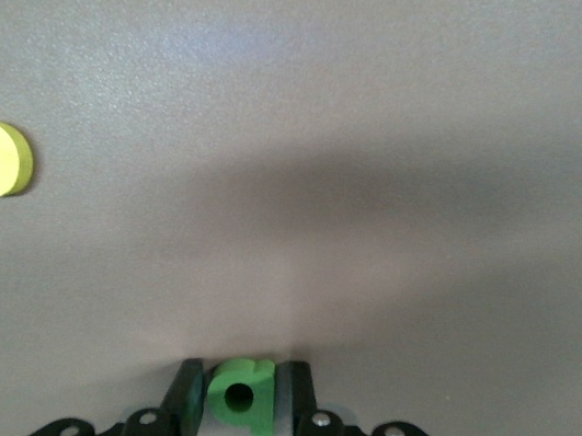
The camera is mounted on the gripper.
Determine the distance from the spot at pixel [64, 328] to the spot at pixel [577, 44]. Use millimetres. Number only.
194

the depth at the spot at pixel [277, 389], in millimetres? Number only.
153

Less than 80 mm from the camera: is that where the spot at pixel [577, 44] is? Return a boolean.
False

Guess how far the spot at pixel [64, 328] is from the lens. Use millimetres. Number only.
147

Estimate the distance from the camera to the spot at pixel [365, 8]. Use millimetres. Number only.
131

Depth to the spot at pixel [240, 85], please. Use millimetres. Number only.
134

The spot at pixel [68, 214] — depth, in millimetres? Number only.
140

